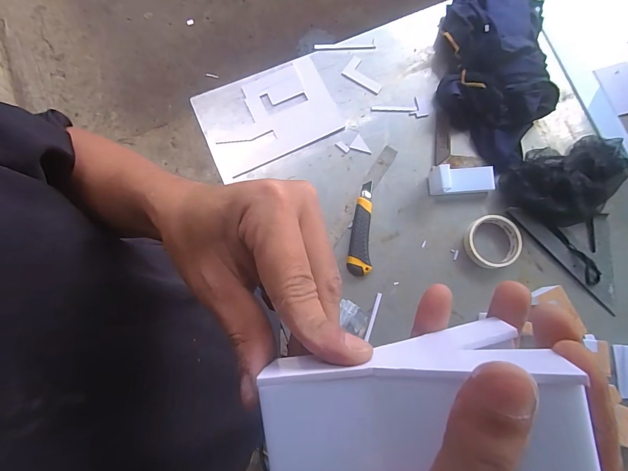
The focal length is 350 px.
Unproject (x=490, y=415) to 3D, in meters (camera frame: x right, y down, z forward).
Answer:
(0.052, 0.053, 0.103)

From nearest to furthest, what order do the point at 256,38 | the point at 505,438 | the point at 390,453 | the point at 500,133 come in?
the point at 505,438, the point at 390,453, the point at 500,133, the point at 256,38

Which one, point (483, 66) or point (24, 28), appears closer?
point (483, 66)

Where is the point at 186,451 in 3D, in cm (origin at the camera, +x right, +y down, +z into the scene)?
(-9.0, 15.2, 24.7)

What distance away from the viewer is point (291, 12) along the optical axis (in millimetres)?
1699

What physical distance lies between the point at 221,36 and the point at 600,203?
1.650m

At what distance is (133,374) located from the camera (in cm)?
22.7

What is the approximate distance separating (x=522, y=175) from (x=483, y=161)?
7.5 cm

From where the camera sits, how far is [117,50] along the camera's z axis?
163.5 cm

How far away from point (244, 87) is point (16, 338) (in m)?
0.617

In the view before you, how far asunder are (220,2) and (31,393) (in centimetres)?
193.5

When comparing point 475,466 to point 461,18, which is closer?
point 475,466

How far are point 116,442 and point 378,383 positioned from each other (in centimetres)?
16.7

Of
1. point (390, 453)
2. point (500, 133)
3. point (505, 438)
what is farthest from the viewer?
point (500, 133)

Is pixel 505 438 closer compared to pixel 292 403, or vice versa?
pixel 505 438

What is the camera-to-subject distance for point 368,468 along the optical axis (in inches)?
5.28

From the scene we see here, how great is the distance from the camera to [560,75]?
701 millimetres

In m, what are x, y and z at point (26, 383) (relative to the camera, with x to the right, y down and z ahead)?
(-0.140, 0.072, 0.171)

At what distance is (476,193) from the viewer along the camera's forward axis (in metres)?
0.650

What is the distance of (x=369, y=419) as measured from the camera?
5.35 inches

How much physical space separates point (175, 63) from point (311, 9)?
2.325 ft

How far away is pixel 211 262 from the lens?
0.166 metres

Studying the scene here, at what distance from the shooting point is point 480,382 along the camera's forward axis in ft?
0.351
